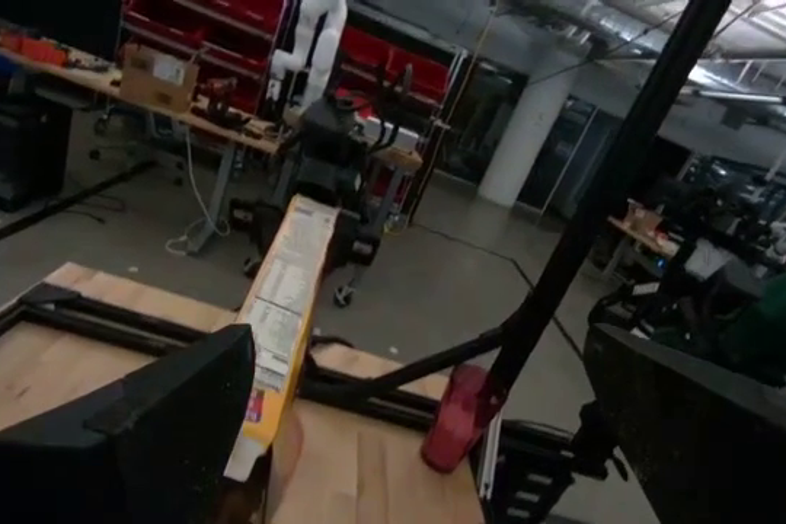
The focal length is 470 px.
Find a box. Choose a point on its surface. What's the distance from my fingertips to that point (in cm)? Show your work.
Where the fingertips would meet: pixel (429, 348), depth: about 11.0 cm
Box: pixel (157, 74), depth: about 235.0 cm
Forward = object depth - fingertip depth = 235.0 - 11.0 = 224.0 cm
Right of the fingertips: about -115.5 cm
Down from the fingertips: about -98.0 cm
Distance = sqrt(forward^2 + right^2 + down^2) = sqrt(224.0^2 + (-115.5)^2 + (-98.0)^2) = 270.4 cm
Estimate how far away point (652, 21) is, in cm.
434.9
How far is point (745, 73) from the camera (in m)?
4.477
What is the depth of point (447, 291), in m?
3.671
